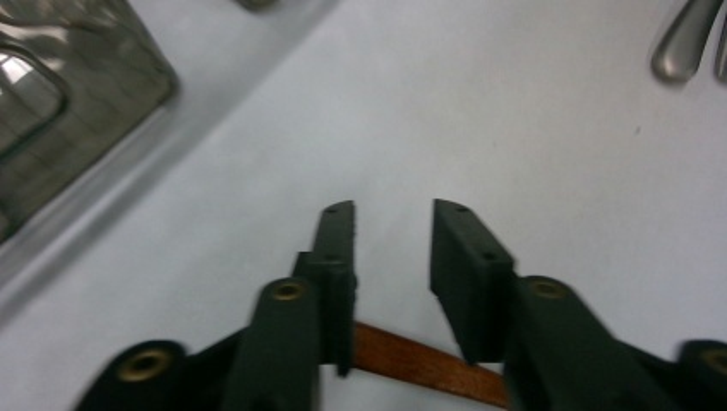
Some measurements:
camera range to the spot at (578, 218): 16 cm
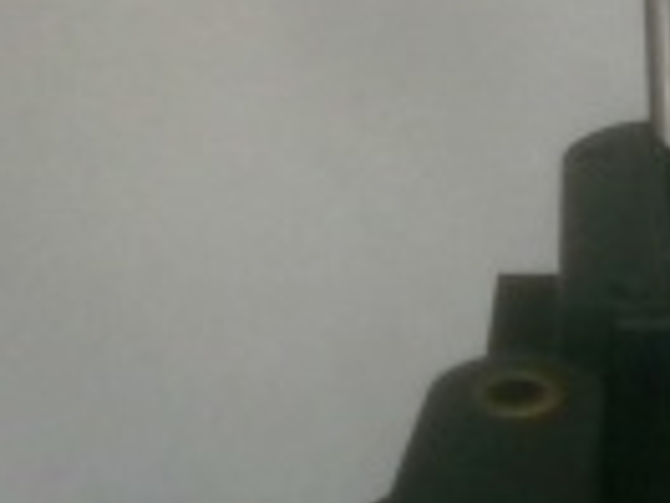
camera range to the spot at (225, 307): 20 cm
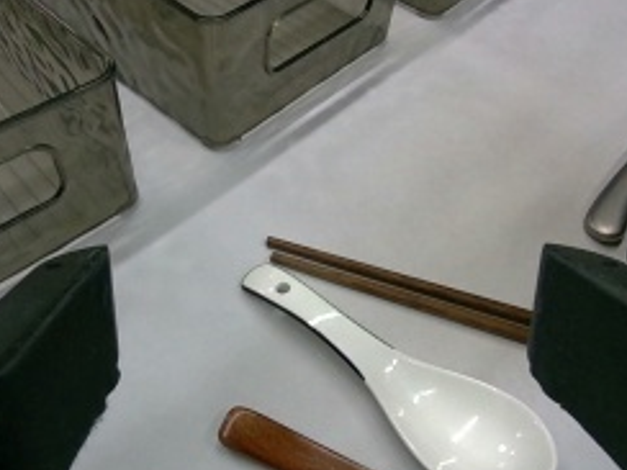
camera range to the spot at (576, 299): 9 cm
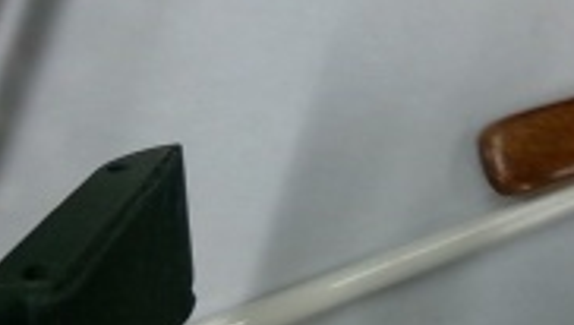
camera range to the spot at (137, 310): 8 cm
